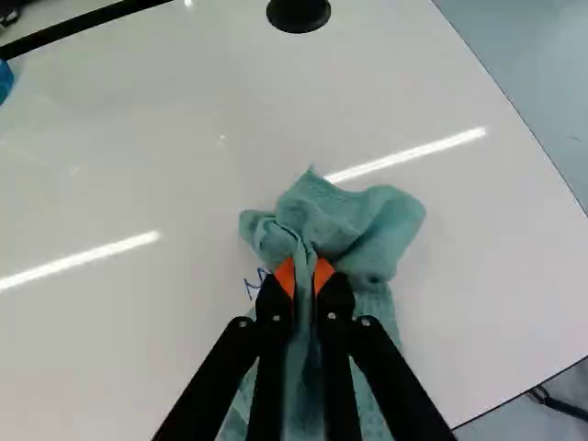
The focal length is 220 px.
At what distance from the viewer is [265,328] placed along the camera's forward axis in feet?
0.372

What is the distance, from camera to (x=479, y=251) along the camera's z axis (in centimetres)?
21.5

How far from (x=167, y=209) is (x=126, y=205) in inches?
1.79

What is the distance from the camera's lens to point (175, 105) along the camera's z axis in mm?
263

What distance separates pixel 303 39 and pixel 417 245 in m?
0.298

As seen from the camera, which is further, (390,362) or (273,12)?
(273,12)

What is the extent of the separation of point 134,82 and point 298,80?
208 millimetres

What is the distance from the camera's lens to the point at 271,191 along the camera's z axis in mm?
234

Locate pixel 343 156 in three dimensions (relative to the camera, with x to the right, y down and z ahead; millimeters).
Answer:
(45, -80, 244)

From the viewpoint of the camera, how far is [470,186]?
0.766 feet

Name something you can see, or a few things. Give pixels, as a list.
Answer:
- towel (342, 220)

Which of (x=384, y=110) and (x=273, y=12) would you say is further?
(x=273, y=12)

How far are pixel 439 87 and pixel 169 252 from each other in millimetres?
363

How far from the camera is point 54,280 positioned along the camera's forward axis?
0.685 ft

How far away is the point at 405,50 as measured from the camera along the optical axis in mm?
283

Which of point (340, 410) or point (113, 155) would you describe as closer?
point (340, 410)

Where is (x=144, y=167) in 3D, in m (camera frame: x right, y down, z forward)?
(-0.175, -0.067, 0.242)

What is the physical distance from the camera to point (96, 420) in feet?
0.585
